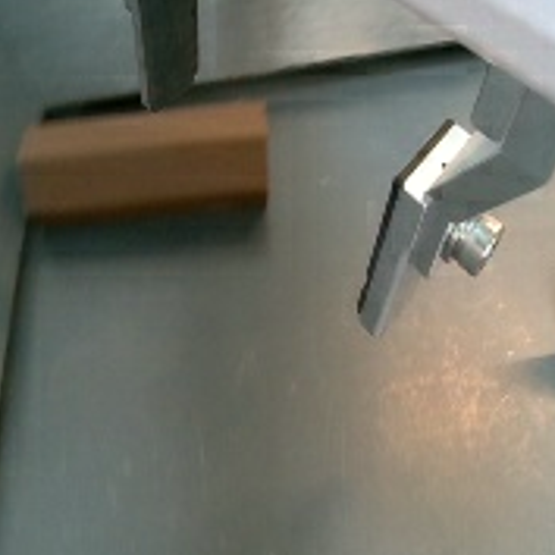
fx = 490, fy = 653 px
Question: Estimate the distance that separates the surface at (x=368, y=509) and the surface at (x=158, y=475). Answer in m. A rough figure will do. Reply in plain English.
Answer: Straight-line distance, the surface at (x=368, y=509) to the surface at (x=158, y=475): 0.07 m.

Question: Camera distance of the surface at (x=7, y=86) (m)? A rough figure will do. Answer in a sentence.
Answer: The z-distance from the camera to the surface at (x=7, y=86) is 0.22 m.

Question: How far into the scene is the surface at (x=286, y=277), counting from the camera (m)? A rough figure will do. Answer in a sentence.
Answer: By my estimate, the surface at (x=286, y=277) is 0.20 m from the camera.

Question: How much is the distance from the surface at (x=233, y=186) to the surface at (x=7, y=86) (m)? A rough figure will do. Answer in a sentence.
Answer: Between the surface at (x=233, y=186) and the surface at (x=7, y=86), the distance is 0.12 m.

Question: What's the camera depth reading for the surface at (x=7, y=522) (m)? A rough figure will do. Answer in a sentence.
Answer: Measured from the camera, the surface at (x=7, y=522) is 0.15 m away.

Question: Depth check: which is nearer the camera, the surface at (x=126, y=311) or the surface at (x=158, y=475)? Answer in a sentence.
Answer: Measured from the camera, the closer of the surface at (x=126, y=311) and the surface at (x=158, y=475) is the surface at (x=158, y=475).

